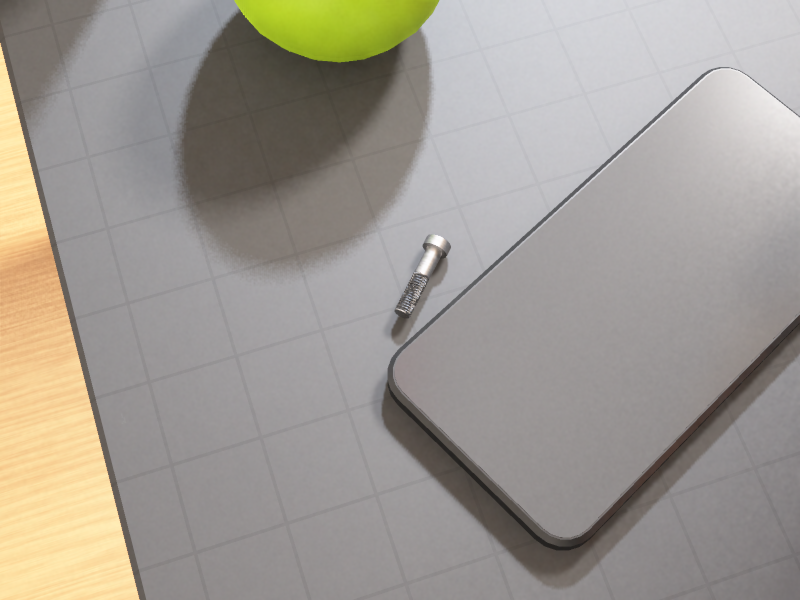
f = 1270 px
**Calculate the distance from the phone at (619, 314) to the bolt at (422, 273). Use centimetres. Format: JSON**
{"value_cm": 6}

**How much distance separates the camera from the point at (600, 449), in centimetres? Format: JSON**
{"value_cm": 34}

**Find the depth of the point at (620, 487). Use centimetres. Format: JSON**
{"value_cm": 34}

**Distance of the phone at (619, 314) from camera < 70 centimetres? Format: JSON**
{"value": true}

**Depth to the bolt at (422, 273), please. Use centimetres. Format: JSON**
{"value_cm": 36}

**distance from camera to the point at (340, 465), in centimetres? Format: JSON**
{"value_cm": 35}

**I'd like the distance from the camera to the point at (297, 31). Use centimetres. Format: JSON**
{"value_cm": 36}

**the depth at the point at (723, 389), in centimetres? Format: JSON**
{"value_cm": 35}

